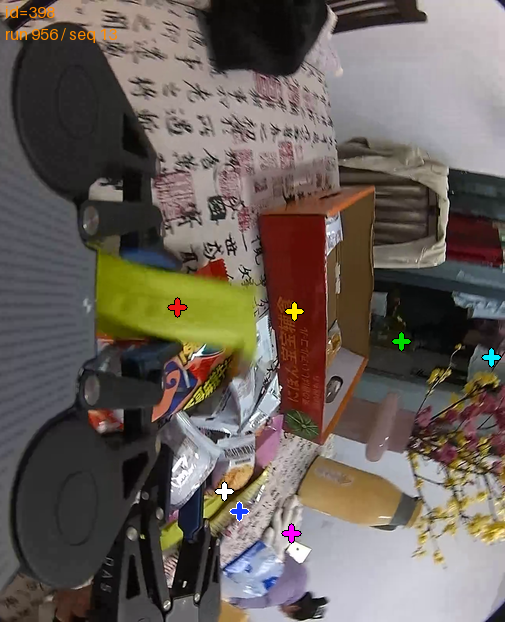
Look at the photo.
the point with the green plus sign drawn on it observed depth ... 350.5 cm
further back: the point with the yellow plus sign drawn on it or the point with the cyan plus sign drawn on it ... the point with the cyan plus sign drawn on it
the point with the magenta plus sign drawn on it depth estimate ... 52.1 cm
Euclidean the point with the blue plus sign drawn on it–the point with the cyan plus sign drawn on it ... 290.7 cm
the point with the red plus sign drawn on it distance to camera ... 14.0 cm
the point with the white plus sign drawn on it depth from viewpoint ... 25.1 cm
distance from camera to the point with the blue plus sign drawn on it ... 27.6 cm
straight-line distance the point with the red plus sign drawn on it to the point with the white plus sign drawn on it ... 21.8 cm
